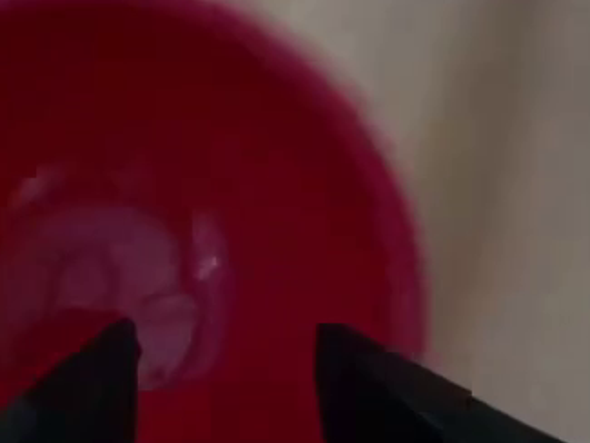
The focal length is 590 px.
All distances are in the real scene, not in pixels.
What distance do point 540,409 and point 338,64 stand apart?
0.109 metres

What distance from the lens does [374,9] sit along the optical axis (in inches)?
7.16

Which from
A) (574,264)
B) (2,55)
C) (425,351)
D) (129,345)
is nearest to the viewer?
(129,345)

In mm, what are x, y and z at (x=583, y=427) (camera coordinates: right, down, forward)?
(77, 56, 172)

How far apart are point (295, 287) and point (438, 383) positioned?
0.162 feet

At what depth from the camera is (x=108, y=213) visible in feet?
0.432

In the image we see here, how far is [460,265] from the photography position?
17.1cm

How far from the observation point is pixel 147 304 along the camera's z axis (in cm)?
13.0

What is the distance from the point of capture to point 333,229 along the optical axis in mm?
125

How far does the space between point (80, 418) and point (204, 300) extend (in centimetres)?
6.9

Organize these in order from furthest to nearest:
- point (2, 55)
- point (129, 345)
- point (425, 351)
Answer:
point (425, 351), point (2, 55), point (129, 345)

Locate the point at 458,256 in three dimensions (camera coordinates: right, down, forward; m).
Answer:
(0.044, 0.010, 0.172)

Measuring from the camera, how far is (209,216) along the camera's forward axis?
13.4cm

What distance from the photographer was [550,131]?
19.2cm

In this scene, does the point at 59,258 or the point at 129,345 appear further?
the point at 59,258

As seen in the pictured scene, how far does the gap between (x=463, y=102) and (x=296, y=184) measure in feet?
0.256

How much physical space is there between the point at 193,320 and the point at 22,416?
0.069 metres

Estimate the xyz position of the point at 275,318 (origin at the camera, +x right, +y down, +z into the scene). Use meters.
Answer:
(-0.005, 0.021, 0.129)

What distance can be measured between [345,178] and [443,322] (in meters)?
0.063

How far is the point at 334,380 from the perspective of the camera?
0.318 ft

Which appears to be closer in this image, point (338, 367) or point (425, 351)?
point (338, 367)

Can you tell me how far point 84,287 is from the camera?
0.127 m

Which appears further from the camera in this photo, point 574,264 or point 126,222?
point 574,264
